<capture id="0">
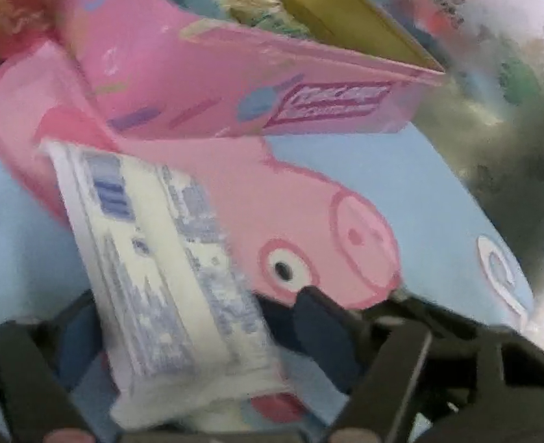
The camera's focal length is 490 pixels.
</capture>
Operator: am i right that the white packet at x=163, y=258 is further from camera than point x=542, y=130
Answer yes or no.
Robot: No.
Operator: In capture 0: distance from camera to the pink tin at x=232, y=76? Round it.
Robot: 9in, roughly.
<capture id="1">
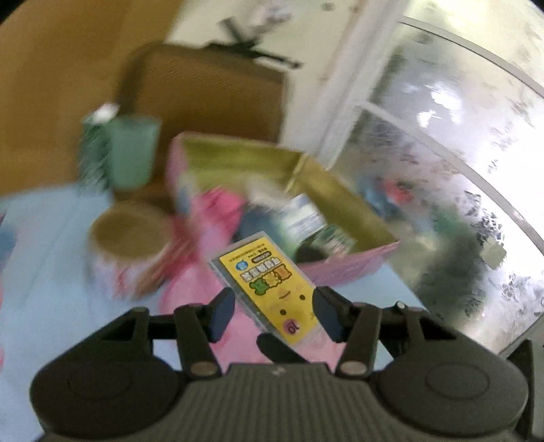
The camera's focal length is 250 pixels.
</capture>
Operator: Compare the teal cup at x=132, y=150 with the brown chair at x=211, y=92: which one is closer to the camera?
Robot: It's the teal cup.
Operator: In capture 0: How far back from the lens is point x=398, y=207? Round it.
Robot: About 13in.
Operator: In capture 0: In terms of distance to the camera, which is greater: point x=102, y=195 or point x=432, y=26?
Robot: My answer is point x=432, y=26.
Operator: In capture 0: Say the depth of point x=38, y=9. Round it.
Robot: Close to 10in.
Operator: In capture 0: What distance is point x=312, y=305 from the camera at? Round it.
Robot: The depth is 5in.
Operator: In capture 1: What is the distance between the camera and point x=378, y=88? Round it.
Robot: Roughly 20in from the viewpoint.
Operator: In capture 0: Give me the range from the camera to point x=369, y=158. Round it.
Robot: Close to 14in.
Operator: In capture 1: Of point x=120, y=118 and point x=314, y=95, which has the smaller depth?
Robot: I'd say point x=120, y=118.
